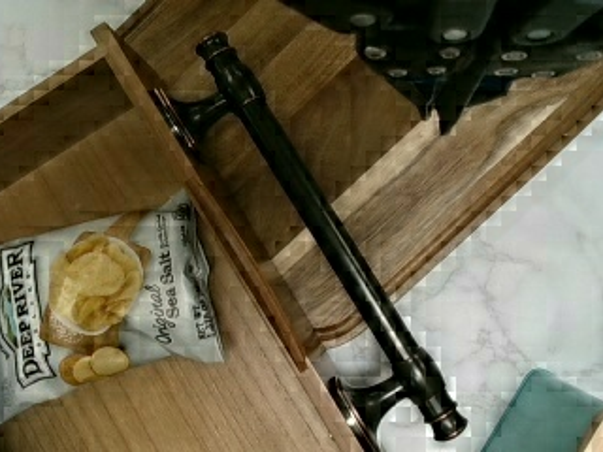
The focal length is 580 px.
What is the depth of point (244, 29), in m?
0.47
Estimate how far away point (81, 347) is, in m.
0.39
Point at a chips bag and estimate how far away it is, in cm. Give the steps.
Position in the image: (91, 296)
Edges: (67, 229), (105, 377)
Size in the image = √((105 - 67)² + (377 - 229)²) = 153 px
Actual size ≈ 10.5 cm
Depth = focal length × actual size / size in the image = 580 × 10.5 / 153 = 39.8 cm
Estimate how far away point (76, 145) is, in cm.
47.2
